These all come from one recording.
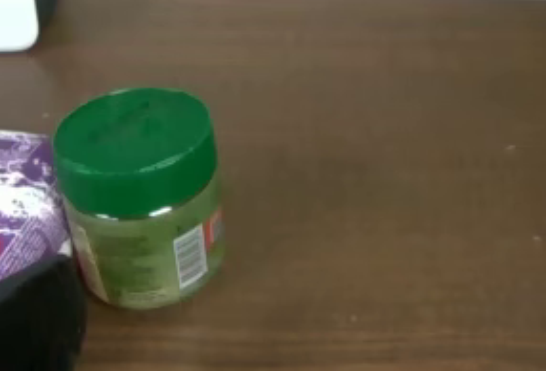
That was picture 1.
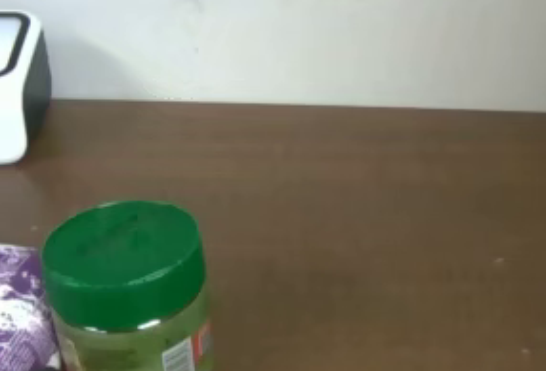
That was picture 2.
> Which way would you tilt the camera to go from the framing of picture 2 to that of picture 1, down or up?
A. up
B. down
B
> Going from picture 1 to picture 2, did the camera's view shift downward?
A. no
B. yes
A
